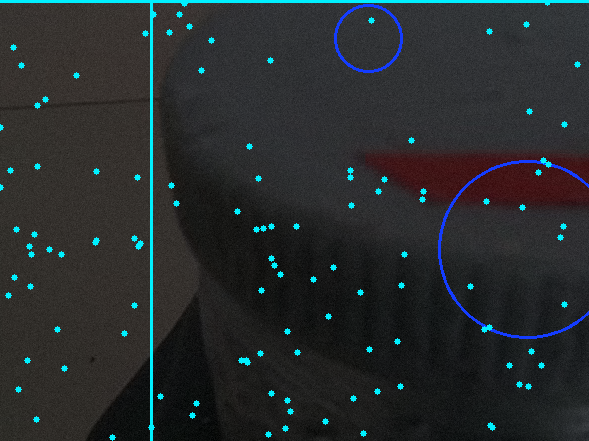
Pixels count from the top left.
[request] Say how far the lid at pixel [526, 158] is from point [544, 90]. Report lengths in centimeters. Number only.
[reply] 0.7
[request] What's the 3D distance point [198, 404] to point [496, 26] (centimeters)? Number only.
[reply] 4.0
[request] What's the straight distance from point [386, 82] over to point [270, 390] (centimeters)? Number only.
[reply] 2.3
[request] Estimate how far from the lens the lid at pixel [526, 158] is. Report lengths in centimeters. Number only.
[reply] 5.1
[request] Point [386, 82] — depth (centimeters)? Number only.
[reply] 5.7
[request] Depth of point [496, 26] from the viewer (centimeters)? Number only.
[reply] 6.1
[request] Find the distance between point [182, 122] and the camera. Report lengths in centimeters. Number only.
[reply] 5.6
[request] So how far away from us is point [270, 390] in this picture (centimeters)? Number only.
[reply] 5.6
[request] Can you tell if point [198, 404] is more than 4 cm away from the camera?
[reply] Yes
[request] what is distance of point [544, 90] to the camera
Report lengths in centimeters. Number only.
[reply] 5.5
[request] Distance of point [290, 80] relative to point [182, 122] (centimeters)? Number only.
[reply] 0.8
